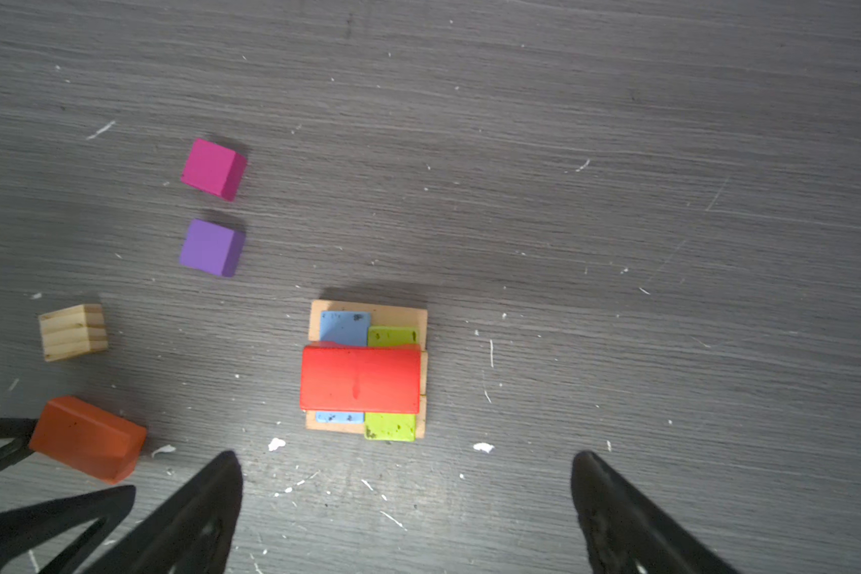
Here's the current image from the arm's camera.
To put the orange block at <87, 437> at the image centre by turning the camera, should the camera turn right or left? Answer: Left.
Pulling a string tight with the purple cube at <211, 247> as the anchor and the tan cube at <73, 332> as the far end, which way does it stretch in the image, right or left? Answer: Left.
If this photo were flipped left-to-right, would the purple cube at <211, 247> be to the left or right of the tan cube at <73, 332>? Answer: Left.
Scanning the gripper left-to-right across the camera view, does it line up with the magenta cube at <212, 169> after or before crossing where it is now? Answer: Before.
